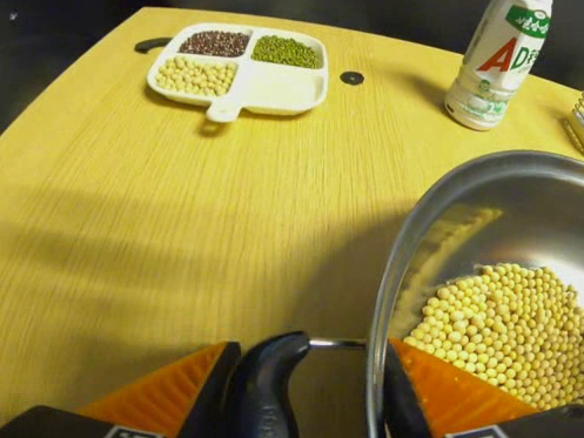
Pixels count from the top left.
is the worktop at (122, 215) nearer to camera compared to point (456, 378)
Nope
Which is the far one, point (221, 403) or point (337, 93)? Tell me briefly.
Point (337, 93) lies farther out.
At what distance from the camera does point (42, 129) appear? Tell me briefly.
About 24.4 centimeters.
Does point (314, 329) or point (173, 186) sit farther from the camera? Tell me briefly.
Point (173, 186) is the farther one.
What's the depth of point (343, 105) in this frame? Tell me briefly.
Close to 32.7 centimeters.
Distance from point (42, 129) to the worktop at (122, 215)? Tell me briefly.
I get 12.6 centimeters.
